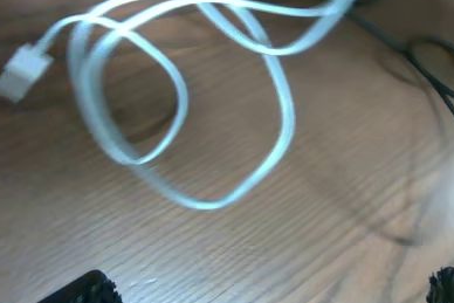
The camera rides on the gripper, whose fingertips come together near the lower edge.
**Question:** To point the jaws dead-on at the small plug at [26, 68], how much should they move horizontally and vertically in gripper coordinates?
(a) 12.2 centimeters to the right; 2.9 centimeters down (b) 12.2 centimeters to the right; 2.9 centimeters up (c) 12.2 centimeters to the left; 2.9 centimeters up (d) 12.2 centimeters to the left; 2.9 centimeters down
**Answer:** (c)

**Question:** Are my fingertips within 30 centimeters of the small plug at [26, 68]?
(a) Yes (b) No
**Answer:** (a)

